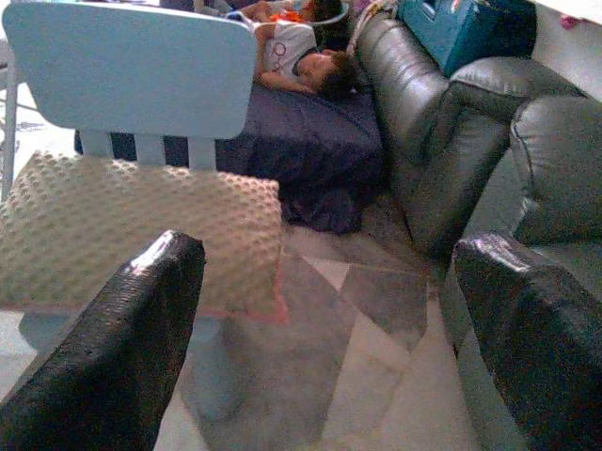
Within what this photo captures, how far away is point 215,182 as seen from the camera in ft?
2.129

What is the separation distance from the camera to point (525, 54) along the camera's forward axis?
34.78 inches

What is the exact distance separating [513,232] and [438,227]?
1.021 feet

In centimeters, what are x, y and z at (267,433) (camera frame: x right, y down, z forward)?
(-6.9, 42.0, 76.3)

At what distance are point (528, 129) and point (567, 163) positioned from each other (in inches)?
3.82

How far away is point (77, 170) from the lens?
2.042ft

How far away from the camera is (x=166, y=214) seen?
1.891 feet

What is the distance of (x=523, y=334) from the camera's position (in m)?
0.075

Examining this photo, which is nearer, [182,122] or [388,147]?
[182,122]

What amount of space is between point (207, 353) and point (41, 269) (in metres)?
0.267

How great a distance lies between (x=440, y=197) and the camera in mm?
943

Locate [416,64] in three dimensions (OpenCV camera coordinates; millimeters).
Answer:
(320, -447, 1069)

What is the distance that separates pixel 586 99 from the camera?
2.148 ft

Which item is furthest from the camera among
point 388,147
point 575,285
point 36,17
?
point 388,147

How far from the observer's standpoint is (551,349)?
67mm

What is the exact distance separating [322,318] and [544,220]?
1.776ft

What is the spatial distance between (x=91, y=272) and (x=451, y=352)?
0.803 meters

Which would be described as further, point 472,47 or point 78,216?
point 472,47

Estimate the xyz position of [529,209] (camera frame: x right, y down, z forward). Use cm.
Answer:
(36.9, -2.2, 62.0)

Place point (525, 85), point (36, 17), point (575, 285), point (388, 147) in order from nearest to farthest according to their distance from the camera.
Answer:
1. point (575, 285)
2. point (36, 17)
3. point (525, 85)
4. point (388, 147)

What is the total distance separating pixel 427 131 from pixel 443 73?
166 mm

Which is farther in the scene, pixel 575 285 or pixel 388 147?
pixel 388 147

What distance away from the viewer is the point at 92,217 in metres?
0.555
